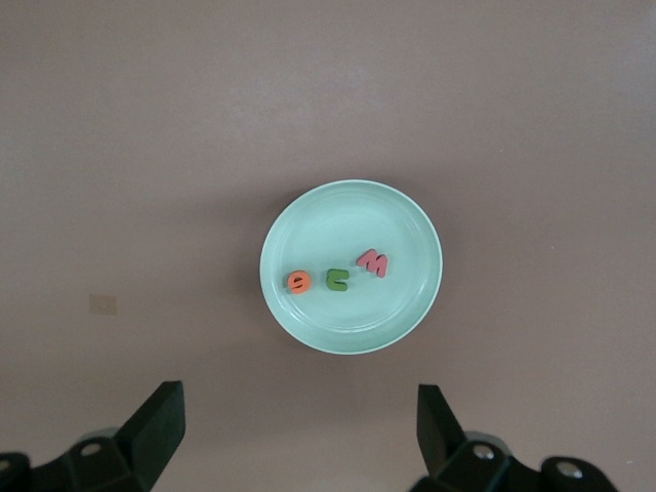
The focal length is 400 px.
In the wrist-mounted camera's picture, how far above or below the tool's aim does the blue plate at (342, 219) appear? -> up by 2.3 inches
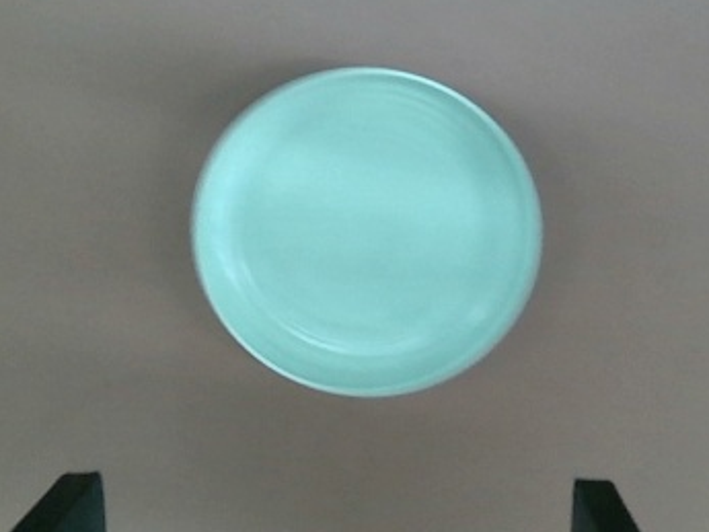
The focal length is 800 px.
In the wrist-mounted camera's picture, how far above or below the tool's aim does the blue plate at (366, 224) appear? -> up by 0.5 inches
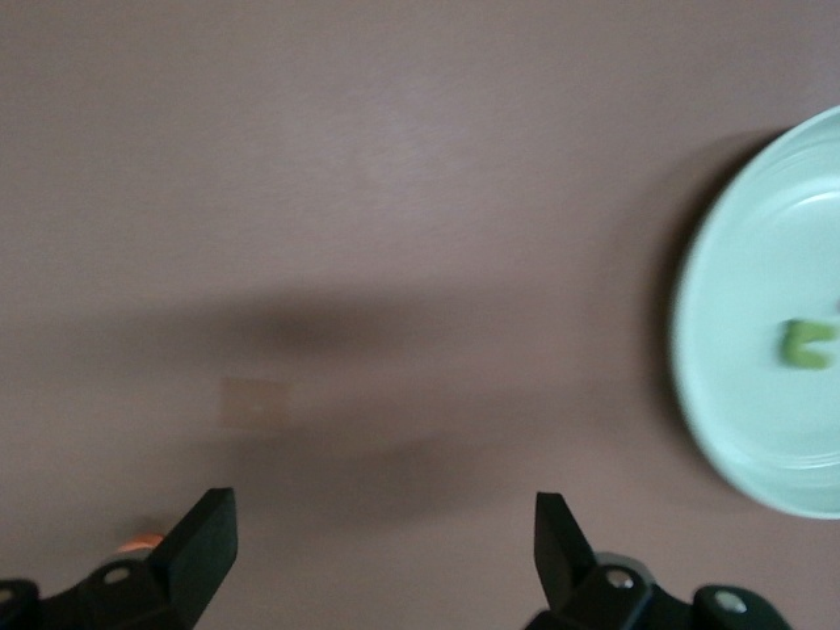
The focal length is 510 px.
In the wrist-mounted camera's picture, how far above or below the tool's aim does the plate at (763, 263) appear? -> up by 3.0 inches
